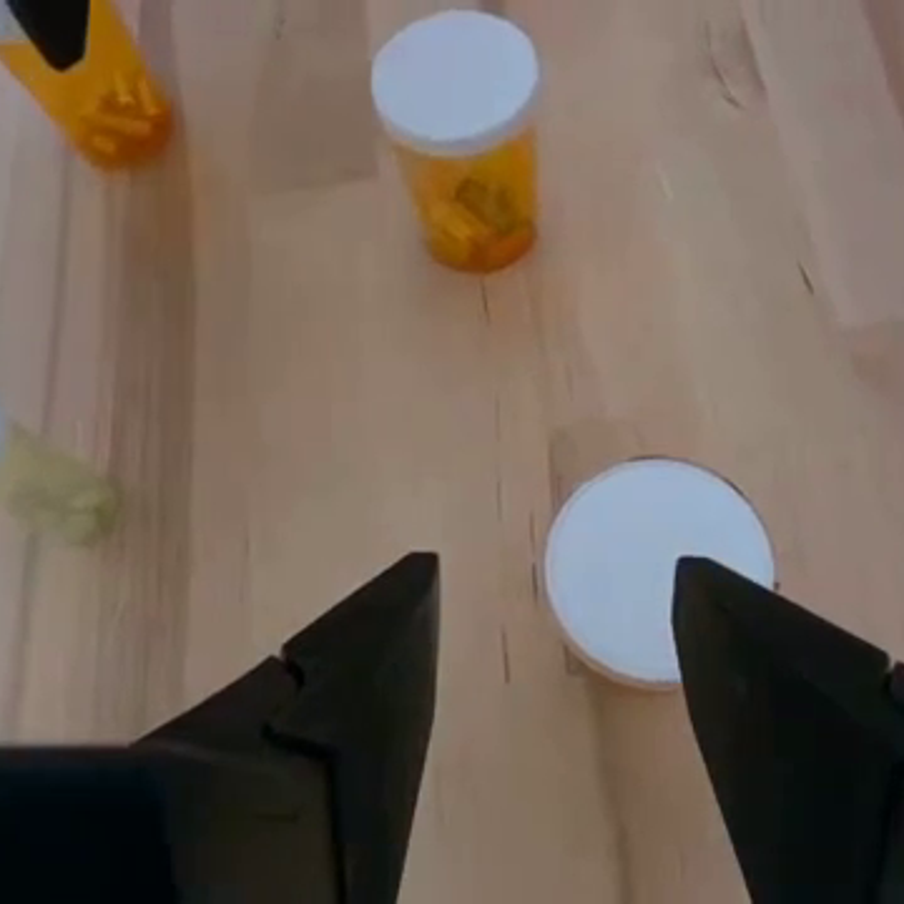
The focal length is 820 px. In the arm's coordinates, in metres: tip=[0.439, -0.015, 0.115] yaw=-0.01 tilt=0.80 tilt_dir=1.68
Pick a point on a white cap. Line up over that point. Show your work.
White cap: pixel (455, 64)
Where the gripper would land: (591, 722)
Error right in the image ≈ -0.027 m
Error up in the image ≈ 0.156 m
Image right, in the arm's axes = (cos(yaw), sin(yaw)) = (cos(-0.01), sin(-0.01)) = (1.000, -0.010)
Image up, in the arm's axes = (-sin(yaw), cos(yaw)) = (0.010, 1.000)
Move = error right * image right + error up * image up = -0.027 * (1.000, -0.010) + 0.156 * (0.010, 1.000) = (-0.025, 0.156) m
New position = tip + move = (0.439, -0.015) + (-0.025, 0.156) = (0.414, 0.141) m
Length of the move = sqrt((-0.025)^2 + 0.156^2) = 0.158 m
Already lined up (within 0.02 m)? 0.158 >= 0.02, so no
